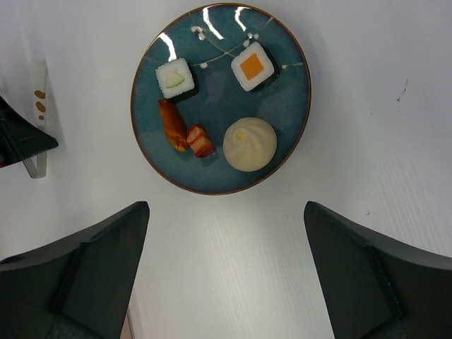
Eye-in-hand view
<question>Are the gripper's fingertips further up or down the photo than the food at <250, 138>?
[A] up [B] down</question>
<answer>B</answer>
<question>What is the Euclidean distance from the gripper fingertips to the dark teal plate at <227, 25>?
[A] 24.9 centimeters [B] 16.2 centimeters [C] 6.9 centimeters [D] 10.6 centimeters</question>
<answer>A</answer>
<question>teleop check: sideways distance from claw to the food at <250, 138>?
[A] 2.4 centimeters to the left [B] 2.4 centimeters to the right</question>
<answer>B</answer>
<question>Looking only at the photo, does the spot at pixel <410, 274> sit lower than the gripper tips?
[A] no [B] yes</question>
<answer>B</answer>
